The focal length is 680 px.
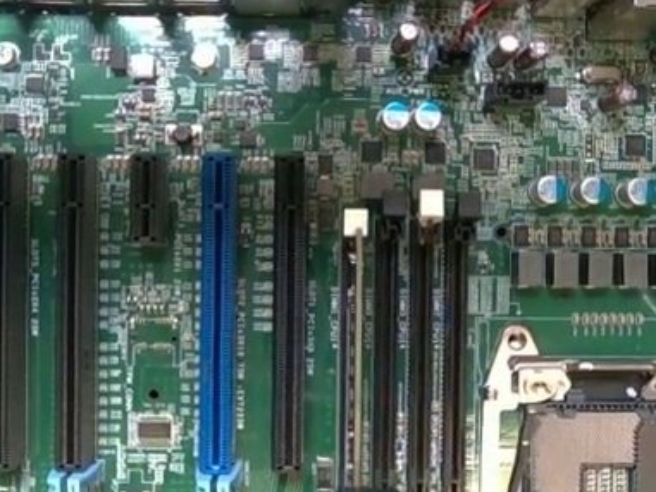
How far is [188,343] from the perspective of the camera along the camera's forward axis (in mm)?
199

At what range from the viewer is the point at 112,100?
19.9cm

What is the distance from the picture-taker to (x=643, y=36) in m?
0.20

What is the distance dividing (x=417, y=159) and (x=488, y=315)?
5.1cm

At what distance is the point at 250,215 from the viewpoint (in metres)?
0.20

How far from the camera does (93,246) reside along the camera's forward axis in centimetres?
19.5

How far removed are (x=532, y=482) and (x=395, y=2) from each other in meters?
0.15

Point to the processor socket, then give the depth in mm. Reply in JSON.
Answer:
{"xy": [612, 470], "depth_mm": 203}

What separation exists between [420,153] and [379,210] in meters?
0.03

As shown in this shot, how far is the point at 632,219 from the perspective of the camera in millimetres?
205

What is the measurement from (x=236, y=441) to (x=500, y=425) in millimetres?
78

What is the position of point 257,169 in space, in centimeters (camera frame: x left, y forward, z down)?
(2.1, 20.1, -2.3)

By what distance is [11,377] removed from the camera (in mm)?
190

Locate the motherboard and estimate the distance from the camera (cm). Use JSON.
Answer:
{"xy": [594, 112], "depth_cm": 20.5}

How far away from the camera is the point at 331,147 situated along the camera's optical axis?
202mm

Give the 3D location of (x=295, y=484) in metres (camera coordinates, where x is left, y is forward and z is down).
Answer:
(0.010, 0.199, 0.071)
